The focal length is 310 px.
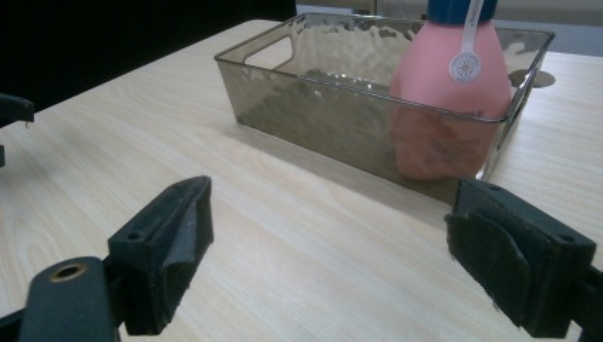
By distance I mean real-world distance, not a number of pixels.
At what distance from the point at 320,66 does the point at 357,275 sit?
0.303 m

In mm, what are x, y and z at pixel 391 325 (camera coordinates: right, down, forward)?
(51, 86, 172)

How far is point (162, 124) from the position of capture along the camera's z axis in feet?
1.230

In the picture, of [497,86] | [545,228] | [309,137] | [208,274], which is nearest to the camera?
[545,228]

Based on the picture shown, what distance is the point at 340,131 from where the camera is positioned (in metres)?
0.252

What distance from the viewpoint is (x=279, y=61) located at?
1.556 ft

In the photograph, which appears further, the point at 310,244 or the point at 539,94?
the point at 539,94

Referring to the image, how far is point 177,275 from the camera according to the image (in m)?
0.074

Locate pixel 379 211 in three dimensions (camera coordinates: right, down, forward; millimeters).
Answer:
(59, 31, 232)

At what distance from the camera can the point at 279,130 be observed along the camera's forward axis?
30.7cm

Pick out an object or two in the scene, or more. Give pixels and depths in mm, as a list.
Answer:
- bottle (451,80): 185 mm

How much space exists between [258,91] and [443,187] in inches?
7.06

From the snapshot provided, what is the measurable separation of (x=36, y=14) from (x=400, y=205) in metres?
0.899

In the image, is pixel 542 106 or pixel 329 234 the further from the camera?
pixel 542 106

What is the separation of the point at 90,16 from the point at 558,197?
3.323 ft

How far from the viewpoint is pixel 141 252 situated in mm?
63

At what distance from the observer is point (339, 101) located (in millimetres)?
231

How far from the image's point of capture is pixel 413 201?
0.235m
